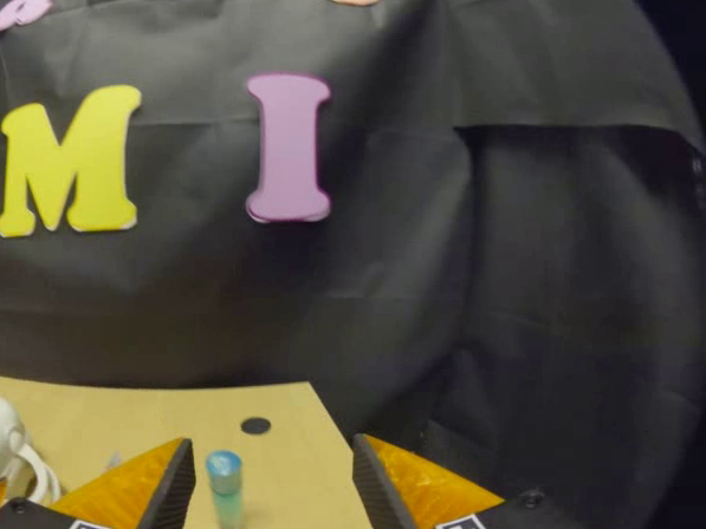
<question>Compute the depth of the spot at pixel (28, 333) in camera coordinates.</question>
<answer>60.0 centimeters</answer>
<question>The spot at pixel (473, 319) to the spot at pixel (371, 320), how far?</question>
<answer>26.2 centimeters</answer>
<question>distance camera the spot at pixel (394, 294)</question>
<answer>85.8 centimeters</answer>
